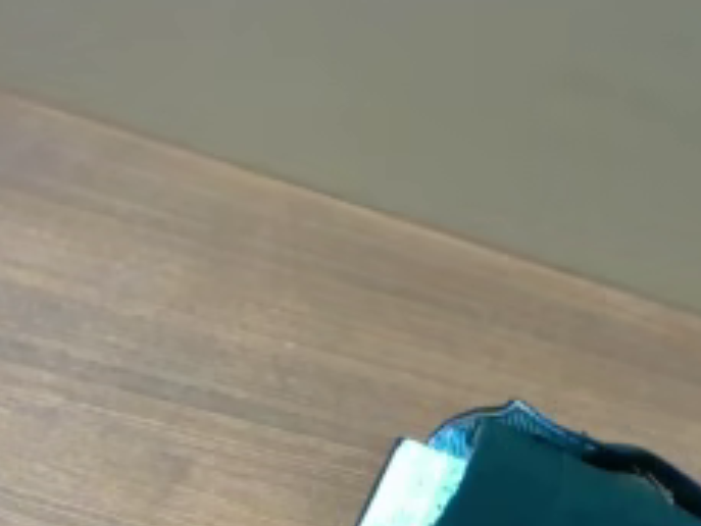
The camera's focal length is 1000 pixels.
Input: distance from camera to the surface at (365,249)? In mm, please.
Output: 572mm
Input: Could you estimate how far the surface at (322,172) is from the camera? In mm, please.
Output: 613mm
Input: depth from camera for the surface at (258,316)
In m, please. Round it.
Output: 0.48m
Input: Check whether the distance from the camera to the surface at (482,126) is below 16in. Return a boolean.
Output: false
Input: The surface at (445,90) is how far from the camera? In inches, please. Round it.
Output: 22in
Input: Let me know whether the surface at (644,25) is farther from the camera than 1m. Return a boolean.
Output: false
